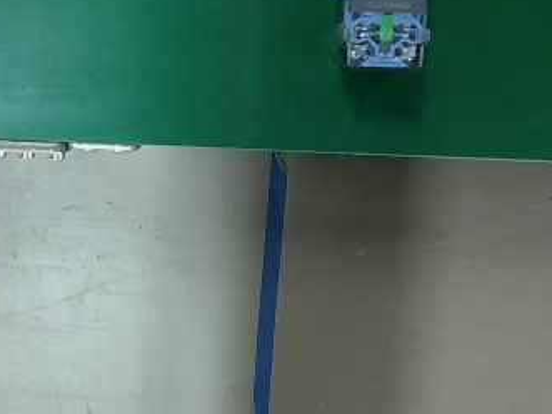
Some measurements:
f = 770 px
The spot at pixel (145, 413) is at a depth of 47 cm.
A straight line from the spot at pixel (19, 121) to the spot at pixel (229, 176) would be 13 cm long.
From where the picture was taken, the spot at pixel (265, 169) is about 44 cm away.
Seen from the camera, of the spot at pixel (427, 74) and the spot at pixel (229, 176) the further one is the spot at pixel (229, 176).
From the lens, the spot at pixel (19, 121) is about 36 cm away.
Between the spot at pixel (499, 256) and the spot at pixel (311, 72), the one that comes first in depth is the spot at pixel (311, 72).
